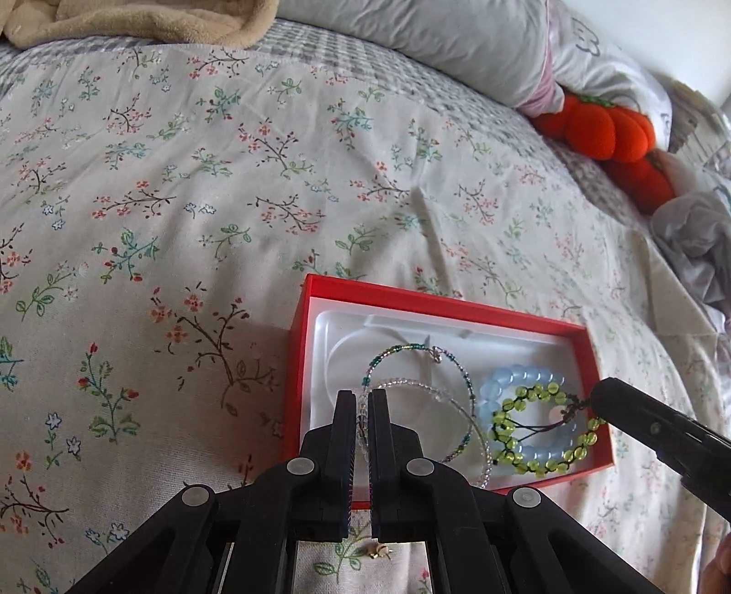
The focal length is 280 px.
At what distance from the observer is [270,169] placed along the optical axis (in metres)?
0.27

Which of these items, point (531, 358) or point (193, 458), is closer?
point (193, 458)

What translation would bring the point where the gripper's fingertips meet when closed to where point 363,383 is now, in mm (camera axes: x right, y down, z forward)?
(-1, -1, 17)

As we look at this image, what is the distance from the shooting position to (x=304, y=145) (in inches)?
11.38

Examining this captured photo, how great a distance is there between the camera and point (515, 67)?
45.5 centimetres

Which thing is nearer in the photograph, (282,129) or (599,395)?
(599,395)

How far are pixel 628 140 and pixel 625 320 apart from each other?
0.50 m

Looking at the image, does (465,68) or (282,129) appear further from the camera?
(465,68)

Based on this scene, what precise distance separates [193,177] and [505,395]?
0.853 feet

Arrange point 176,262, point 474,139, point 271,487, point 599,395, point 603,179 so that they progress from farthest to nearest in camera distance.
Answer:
point 603,179
point 474,139
point 176,262
point 599,395
point 271,487

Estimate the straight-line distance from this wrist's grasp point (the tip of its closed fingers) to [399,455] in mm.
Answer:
49

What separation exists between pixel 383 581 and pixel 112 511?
136 mm

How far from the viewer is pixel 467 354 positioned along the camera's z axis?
169 millimetres

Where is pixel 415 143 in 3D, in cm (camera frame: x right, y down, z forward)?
(5.0, -17.1, 31.8)

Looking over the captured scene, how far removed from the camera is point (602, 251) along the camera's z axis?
15.59 inches

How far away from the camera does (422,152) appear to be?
0.32m

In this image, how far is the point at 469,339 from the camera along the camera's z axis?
0.17m

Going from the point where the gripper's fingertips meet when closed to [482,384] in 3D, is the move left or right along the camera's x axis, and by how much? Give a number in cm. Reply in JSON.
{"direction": "right", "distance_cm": 5.9}

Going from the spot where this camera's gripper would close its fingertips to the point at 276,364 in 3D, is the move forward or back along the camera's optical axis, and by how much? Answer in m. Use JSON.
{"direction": "forward", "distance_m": 0.041}

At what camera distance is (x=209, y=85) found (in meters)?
0.25

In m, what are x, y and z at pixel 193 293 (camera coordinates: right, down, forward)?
(-0.096, -0.008, 0.170)

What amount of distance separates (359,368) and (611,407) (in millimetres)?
120

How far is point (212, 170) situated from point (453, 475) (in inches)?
10.47

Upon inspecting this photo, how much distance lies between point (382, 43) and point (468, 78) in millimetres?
179

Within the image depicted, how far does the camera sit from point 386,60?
42.7 cm

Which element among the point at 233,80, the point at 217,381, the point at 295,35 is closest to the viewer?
the point at 217,381

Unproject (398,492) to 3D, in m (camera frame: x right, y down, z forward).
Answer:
(0.007, 0.043, 0.069)
